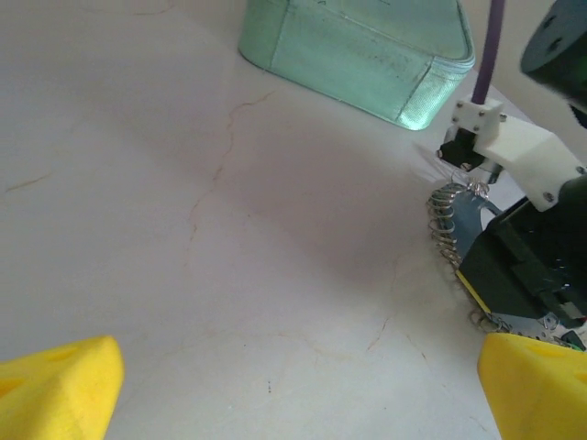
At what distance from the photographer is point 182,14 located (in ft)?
1.40

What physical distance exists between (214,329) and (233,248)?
6.1cm

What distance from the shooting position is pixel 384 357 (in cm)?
24.7

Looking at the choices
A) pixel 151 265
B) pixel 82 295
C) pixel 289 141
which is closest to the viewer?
pixel 82 295

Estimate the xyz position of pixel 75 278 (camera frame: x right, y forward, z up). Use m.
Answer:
(-0.132, 0.216, -0.035)

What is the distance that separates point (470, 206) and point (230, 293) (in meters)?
0.27

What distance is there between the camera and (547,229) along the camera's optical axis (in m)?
0.19

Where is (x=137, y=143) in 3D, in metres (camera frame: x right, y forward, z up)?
(-0.127, 0.291, 0.062)

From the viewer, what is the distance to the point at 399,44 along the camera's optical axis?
358 mm

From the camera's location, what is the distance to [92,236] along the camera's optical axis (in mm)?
234

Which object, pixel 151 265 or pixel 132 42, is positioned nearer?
pixel 151 265

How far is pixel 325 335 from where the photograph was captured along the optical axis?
0.24 m

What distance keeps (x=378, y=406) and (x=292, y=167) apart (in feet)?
0.67

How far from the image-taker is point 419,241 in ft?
1.06

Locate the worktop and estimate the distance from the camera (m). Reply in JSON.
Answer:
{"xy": [183, 183], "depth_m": 0.281}

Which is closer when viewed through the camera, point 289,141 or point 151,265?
point 151,265

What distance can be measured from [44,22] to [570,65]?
0.42 meters

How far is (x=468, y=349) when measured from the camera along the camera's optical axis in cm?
27.3
